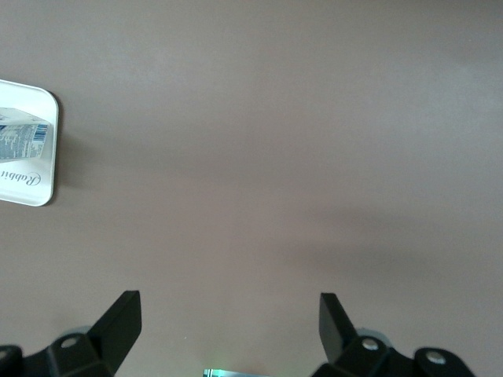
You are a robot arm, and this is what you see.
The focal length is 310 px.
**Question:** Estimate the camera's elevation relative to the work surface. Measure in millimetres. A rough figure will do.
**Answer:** 561

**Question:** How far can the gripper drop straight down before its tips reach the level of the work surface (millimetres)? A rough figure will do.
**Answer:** 413

